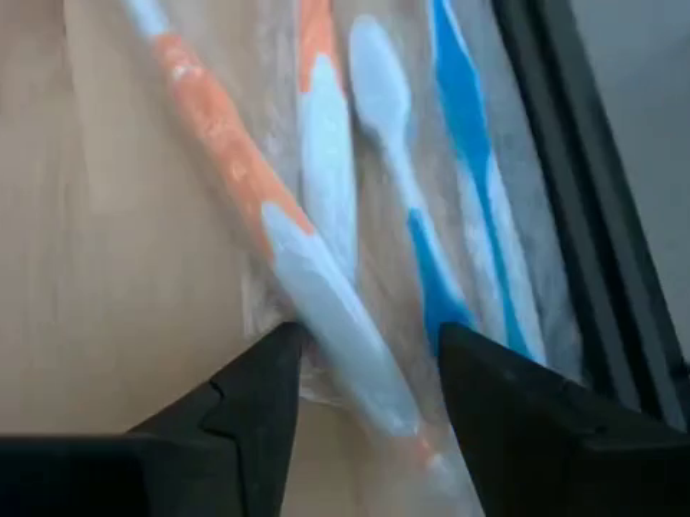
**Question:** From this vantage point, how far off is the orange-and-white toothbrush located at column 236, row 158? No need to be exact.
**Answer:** ~105mm

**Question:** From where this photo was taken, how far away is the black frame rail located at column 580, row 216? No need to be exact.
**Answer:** ~119mm

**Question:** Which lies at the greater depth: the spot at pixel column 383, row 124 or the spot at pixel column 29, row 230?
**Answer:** The spot at pixel column 383, row 124

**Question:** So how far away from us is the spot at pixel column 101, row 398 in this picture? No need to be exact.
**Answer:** ~89mm

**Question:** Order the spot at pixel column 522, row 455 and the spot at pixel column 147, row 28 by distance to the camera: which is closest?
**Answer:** The spot at pixel column 522, row 455

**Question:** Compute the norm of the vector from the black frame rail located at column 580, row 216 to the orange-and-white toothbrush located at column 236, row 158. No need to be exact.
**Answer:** ~86mm

